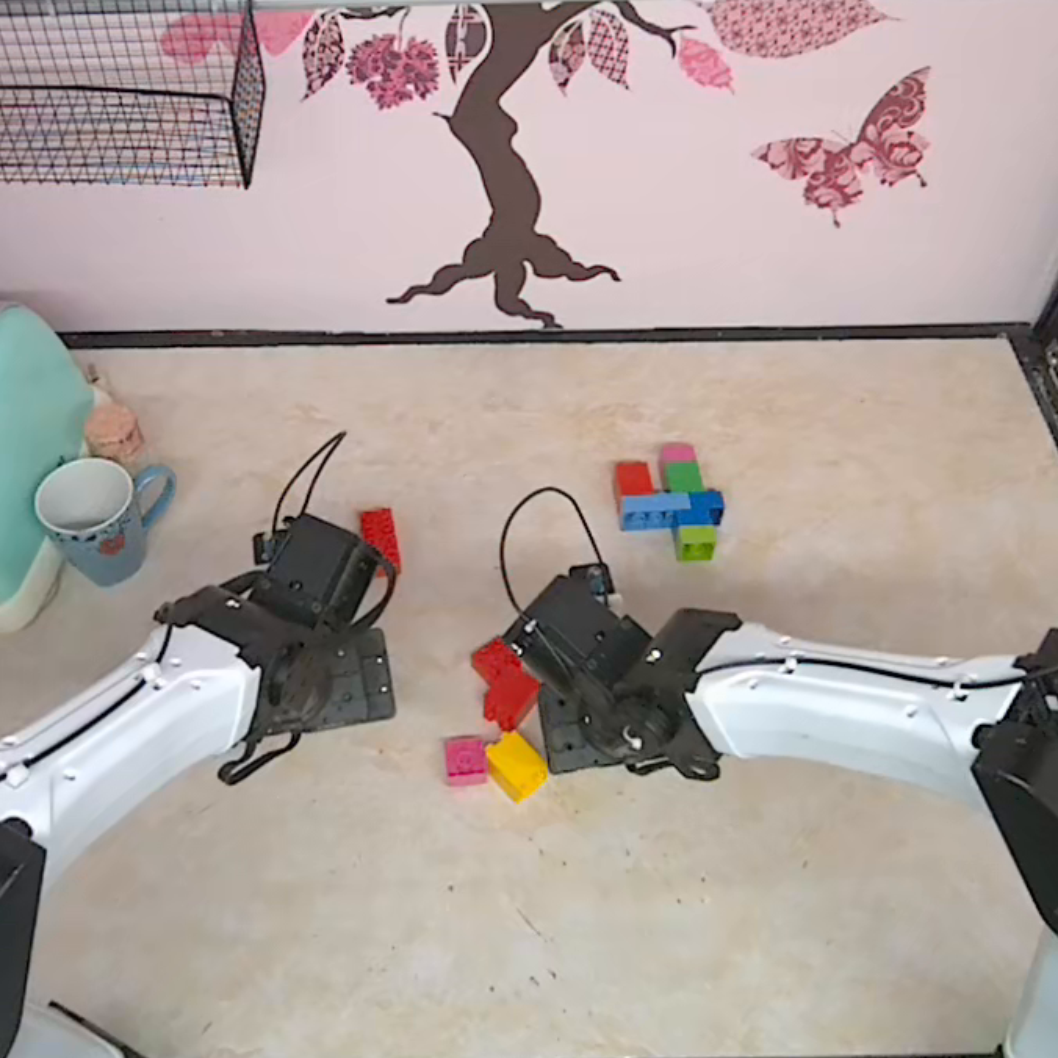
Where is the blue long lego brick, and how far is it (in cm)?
(672, 509), 105.8 cm
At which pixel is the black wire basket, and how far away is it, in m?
(140, 61), 0.958 m
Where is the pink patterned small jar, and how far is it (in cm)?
(111, 432), 101.0 cm
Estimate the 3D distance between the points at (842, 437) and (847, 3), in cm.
41.4
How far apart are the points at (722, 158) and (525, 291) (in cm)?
25.2
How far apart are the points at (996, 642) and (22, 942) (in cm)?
83.9
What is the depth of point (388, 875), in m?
0.871
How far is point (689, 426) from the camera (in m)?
1.161
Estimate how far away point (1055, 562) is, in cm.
105.8
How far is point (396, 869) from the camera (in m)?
0.875
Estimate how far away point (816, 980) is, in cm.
82.5
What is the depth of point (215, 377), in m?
1.224
